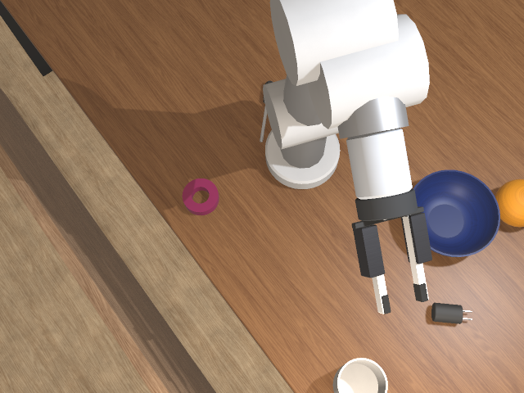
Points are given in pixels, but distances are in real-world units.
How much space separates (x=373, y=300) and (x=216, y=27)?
625 millimetres

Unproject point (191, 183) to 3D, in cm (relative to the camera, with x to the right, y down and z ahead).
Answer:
(-12.7, -2.3, 109.5)

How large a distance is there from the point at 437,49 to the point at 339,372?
66.6cm

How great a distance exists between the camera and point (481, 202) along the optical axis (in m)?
1.062

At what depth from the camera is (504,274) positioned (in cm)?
104.5

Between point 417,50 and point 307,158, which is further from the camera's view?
point 307,158

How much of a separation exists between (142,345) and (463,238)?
0.576m

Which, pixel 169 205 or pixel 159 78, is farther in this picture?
pixel 159 78

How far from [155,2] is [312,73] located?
716mm

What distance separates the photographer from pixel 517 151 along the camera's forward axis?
1.121m

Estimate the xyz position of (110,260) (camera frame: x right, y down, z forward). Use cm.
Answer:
(-36.4, 15.5, 145.6)

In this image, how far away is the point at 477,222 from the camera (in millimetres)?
1064

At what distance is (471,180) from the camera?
1058 millimetres

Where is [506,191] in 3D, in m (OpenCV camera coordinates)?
(0.415, -0.008, 1.028)

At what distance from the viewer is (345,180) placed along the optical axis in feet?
3.642

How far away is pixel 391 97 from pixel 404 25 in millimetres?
77

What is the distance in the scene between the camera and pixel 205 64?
3.936 ft

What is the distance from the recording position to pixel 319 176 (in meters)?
1.076

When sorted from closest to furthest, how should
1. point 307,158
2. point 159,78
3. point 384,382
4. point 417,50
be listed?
point 417,50 → point 384,382 → point 307,158 → point 159,78

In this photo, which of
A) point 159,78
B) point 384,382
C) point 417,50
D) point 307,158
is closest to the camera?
point 417,50

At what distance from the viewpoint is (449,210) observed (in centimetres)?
108.2

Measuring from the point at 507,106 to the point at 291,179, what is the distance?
1.461ft
